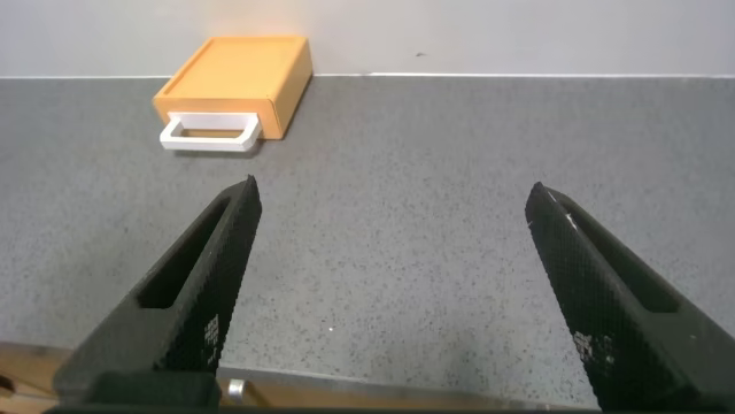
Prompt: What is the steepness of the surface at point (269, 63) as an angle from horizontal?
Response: Around 0 degrees

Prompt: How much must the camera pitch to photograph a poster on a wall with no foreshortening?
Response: Around 47 degrees

